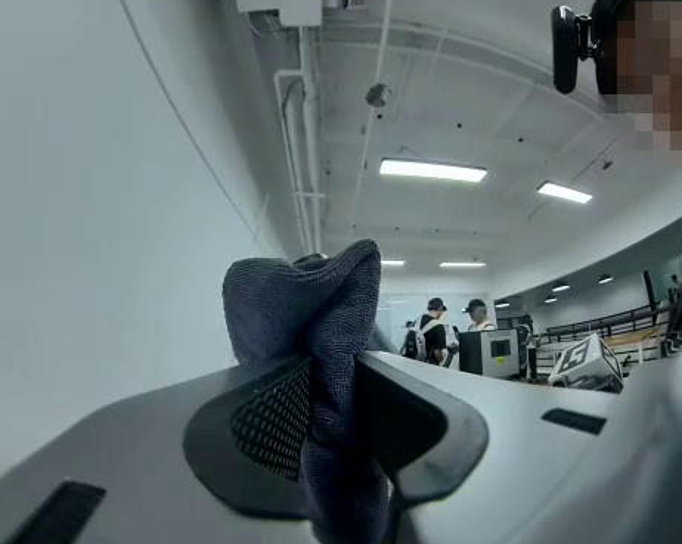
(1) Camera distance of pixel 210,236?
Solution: About 1326 mm.
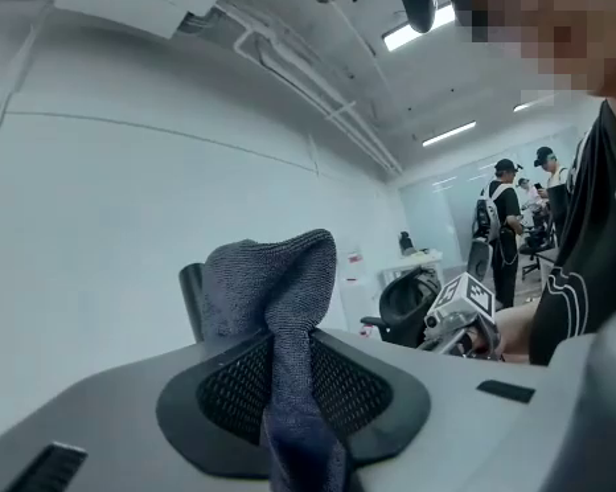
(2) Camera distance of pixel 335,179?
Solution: About 2615 mm.
